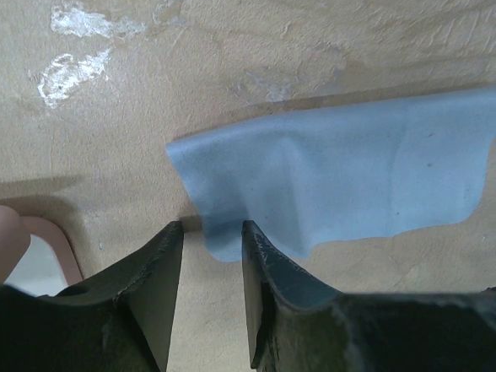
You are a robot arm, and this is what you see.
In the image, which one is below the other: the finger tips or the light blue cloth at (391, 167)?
The finger tips appear below the light blue cloth at (391, 167) in the image.

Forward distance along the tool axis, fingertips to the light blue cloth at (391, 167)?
Still 16 mm.

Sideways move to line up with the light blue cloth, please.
That's 79 mm to the right.

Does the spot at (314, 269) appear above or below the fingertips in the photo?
In the photo, the spot at (314, 269) is below the fingertips.

